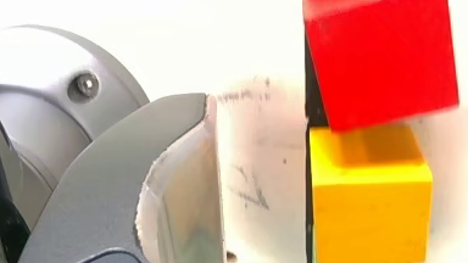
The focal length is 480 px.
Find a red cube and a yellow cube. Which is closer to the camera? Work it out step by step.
Red cube: pixel (378, 26), depth ~ 13.9 cm
Yellow cube: pixel (373, 182), depth ~ 16.4 cm
Compare the depths: 13.9 < 16.4
Closer to the camera: red cube
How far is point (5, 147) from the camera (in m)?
0.14
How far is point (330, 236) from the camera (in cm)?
17.7
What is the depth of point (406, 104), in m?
0.15
